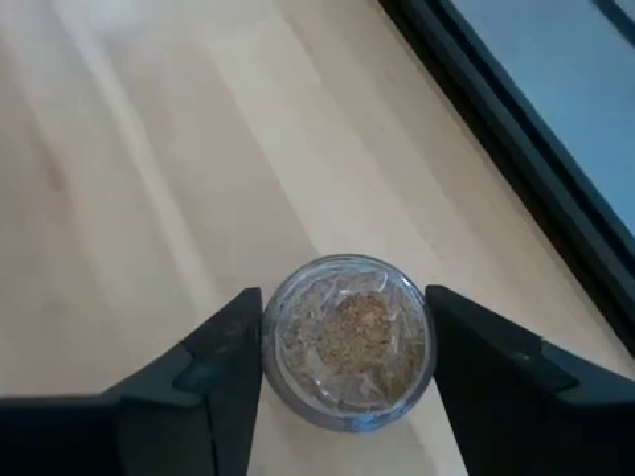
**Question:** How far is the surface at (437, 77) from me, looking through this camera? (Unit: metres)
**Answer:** 0.220

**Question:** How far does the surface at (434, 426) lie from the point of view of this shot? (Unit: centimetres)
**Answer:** 17.3

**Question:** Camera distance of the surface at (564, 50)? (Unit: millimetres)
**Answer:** 938

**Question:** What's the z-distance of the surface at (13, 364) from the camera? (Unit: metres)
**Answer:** 0.167

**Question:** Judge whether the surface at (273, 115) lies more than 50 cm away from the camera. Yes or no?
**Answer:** no

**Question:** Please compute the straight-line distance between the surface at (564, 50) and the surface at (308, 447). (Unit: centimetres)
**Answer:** 105.3

